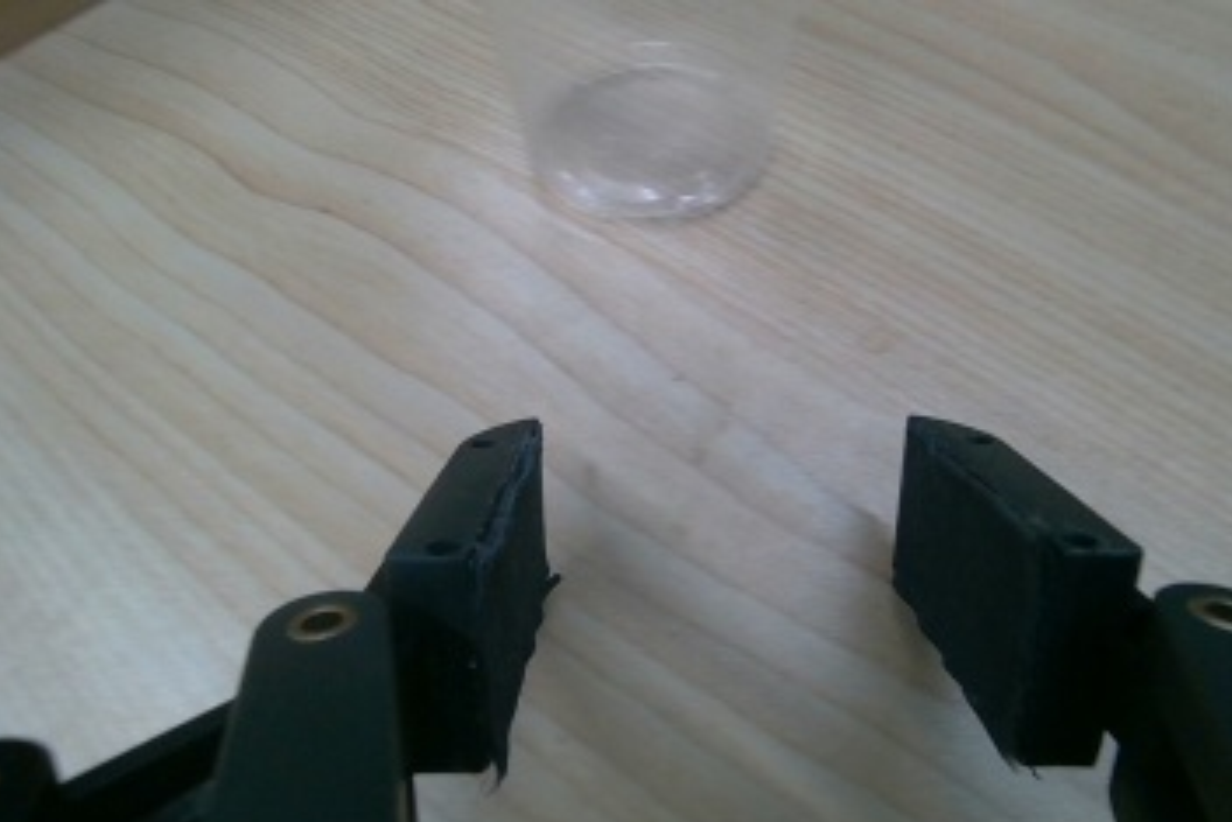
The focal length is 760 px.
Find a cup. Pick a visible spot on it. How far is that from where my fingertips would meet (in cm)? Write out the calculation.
Where the fingertips would meet: pixel (716, 478), depth ≈ 11.2 cm
Cup: pixel (645, 78), depth ≈ 12.3 cm
Ahead = object depth − fingertip depth = 12.3 − 11.2 = 1.1 cm
Right of the fingertips ≈ -1.1 cm
Down from the fingertips ≈ -6.4 cm
Straight-line distance = √(ahead² + right² + down²) = √(1.1² + (-1.1)² + (-6.4)²) = 6.6 cm
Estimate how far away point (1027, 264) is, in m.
0.138
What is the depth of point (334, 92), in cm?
16.6
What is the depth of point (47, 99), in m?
0.167
